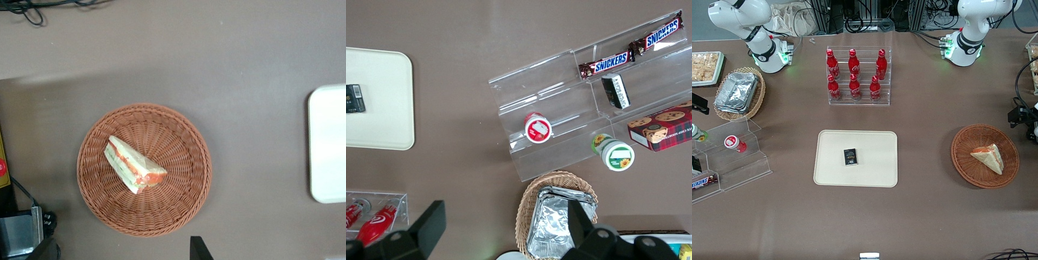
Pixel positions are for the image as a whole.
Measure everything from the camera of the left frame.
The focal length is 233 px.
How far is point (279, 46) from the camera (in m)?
0.518
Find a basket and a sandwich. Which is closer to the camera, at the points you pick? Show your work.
Basket: at (173, 209), depth: about 53.7 cm
Sandwich: at (132, 163), depth: about 44.9 cm
Comparison: 44.9 < 53.7
Closer: sandwich
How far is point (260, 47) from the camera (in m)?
0.520
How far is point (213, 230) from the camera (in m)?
0.559
